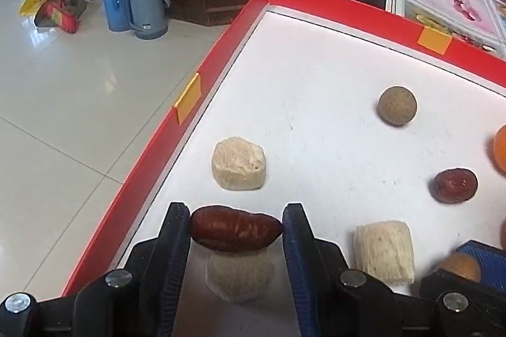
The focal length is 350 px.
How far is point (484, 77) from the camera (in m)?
0.22
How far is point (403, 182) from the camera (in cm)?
16.5
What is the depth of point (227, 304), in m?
0.12
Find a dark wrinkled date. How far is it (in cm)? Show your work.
Pixel: (222, 228)
Edges: (231, 252), (239, 210)
Size in pixels = √((239 − 231)² + (252 − 210)²) = 43 px
Real size ≈ 1.5 cm
Depth = focal length × real size ÷ size in pixels = 350 × 1.5 ÷ 43 = 12.2 cm
